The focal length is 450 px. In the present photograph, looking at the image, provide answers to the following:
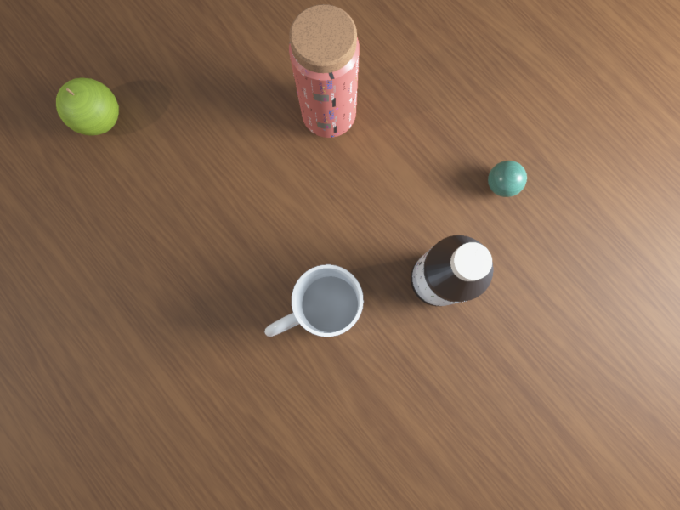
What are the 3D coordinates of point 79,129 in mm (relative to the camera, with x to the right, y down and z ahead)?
(-284, -137, 492)

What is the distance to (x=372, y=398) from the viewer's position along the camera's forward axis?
1.568ft

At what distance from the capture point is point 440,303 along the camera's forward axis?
17.70 inches

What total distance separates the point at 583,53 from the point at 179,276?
1.769 feet

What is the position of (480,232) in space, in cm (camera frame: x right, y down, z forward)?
(15.8, -2.5, 50.5)

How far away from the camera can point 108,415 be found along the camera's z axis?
0.478m

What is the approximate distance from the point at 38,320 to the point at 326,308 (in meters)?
0.317

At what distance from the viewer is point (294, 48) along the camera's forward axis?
381 mm

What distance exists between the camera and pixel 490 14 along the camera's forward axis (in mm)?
547

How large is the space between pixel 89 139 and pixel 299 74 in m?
0.286

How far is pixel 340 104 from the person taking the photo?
1.466 ft

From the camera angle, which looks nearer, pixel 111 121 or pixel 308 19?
pixel 308 19

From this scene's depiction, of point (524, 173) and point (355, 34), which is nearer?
point (355, 34)

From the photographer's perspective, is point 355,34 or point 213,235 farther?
point 213,235

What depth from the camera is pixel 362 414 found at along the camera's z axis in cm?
47.6

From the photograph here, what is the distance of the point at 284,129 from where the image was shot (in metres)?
0.527

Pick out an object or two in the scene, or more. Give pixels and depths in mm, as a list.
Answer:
- ball (507, 178): 475 mm
- jar (325, 68): 384 mm
- bottle (452, 271): 374 mm
- mug (323, 303): 490 mm

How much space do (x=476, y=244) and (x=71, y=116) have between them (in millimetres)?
435
